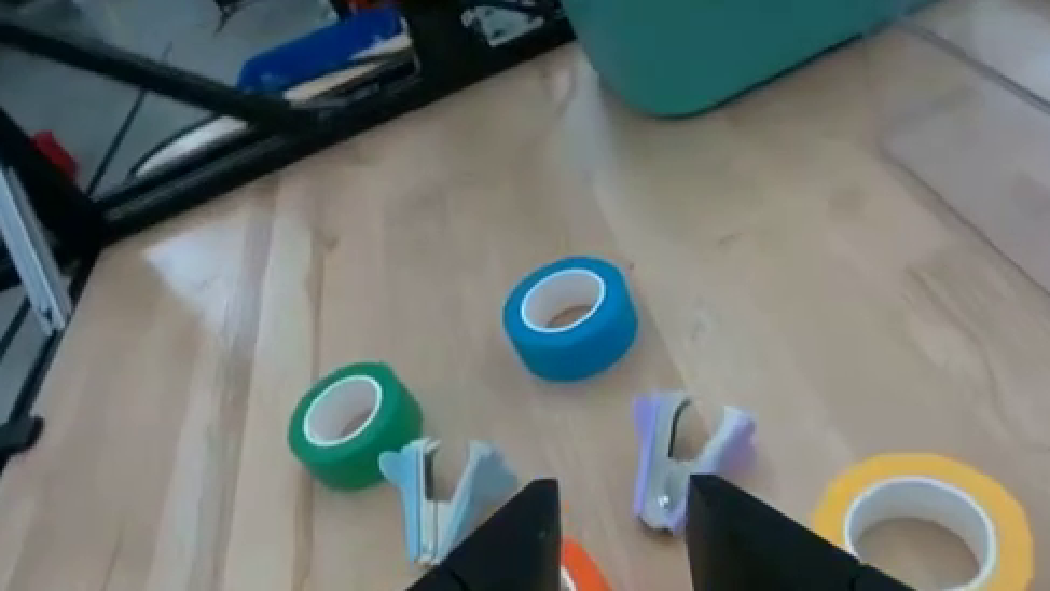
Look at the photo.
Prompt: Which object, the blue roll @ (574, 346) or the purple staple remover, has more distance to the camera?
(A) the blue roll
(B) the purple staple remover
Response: (A)

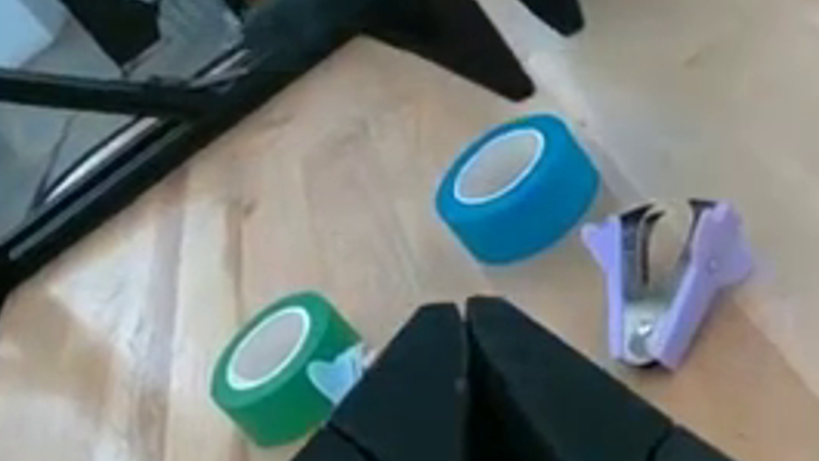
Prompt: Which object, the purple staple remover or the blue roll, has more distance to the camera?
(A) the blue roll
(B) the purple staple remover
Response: (A)

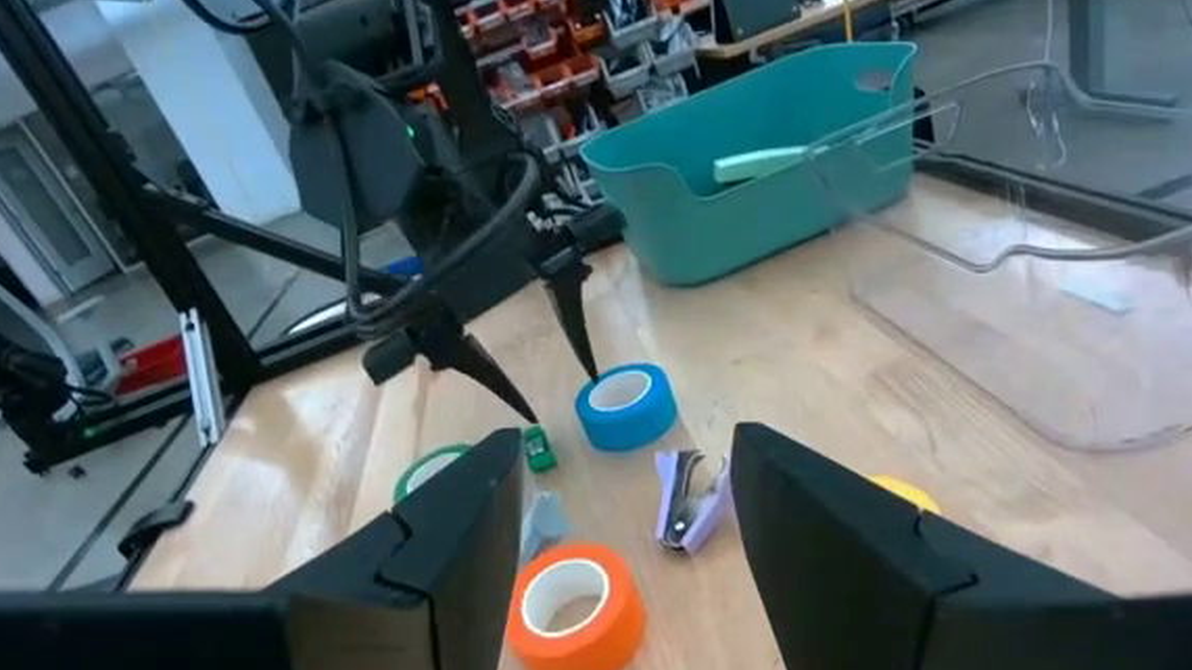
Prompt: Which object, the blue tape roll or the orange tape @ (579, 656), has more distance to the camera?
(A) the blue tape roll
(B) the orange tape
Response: (A)

